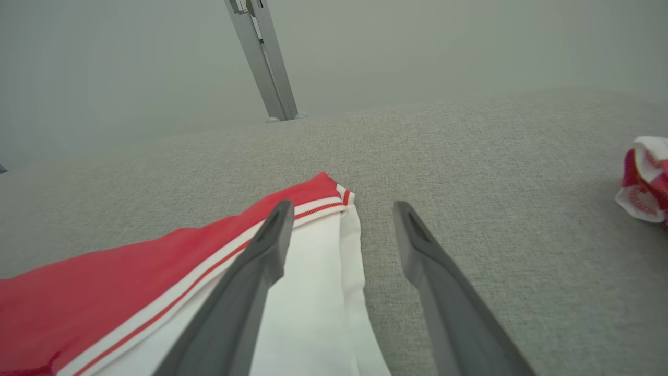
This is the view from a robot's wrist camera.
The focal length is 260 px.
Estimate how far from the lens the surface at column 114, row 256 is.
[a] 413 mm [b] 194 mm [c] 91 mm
[b]
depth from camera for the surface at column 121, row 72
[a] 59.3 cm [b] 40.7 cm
[a]
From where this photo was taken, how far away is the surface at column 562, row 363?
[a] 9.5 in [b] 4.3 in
[b]
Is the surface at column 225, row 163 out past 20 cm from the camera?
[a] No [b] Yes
[b]
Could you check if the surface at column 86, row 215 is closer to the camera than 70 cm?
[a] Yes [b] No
[a]
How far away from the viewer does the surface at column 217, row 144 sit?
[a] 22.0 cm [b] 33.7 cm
[b]
